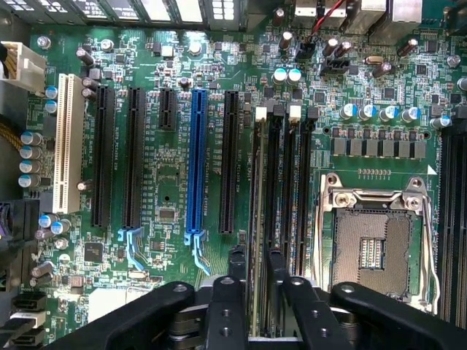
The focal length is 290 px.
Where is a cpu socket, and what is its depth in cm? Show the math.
Location: (372, 248)
Opposite edges: (313, 240), (432, 245)
Size in the image = sqrt((432 - 313)^2 + (245 - 240)^2) = 119 px
Actual size: about 7.7 cm
Distance = focal length * actual size / size in the image = 290 * 7.7 / 119 = 18.8 cm
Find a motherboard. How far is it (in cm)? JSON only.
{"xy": [167, 182], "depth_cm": 18.8}
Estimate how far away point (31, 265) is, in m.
0.18
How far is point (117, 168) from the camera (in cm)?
18.7
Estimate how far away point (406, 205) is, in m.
0.18
